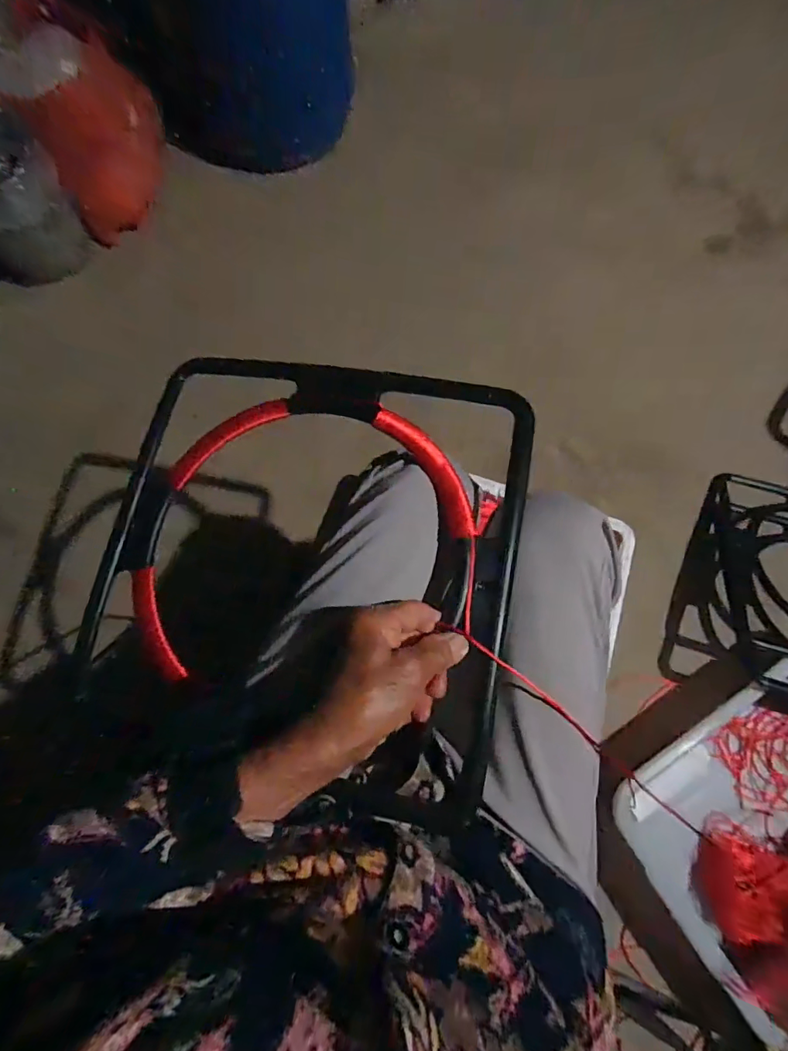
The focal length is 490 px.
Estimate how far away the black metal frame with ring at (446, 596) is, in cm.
38.5
